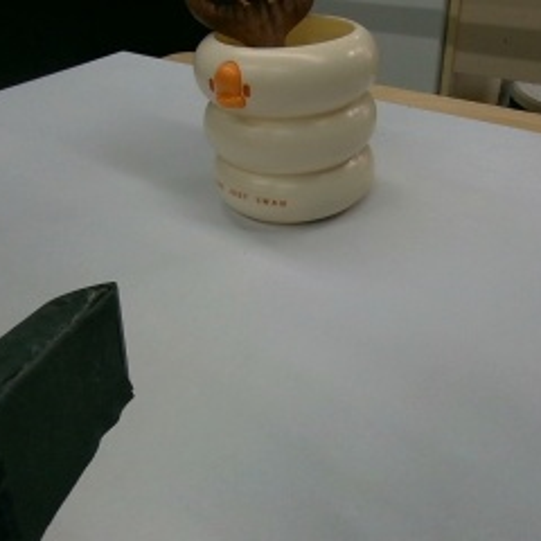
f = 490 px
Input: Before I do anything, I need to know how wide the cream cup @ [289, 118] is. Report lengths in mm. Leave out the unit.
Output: 95
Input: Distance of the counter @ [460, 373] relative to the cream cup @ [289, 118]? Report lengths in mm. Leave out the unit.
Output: 151
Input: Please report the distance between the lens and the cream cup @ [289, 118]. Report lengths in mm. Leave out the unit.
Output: 254
